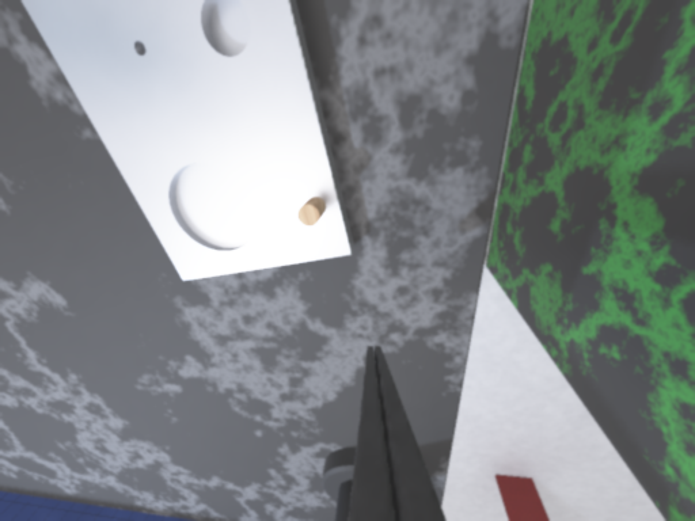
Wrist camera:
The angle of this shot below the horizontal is 62°.
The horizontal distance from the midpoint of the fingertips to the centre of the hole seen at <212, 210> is 11.1 centimetres.
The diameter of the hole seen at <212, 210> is 5.3 centimetres.
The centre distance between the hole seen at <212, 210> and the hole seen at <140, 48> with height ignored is 7.8 centimetres.
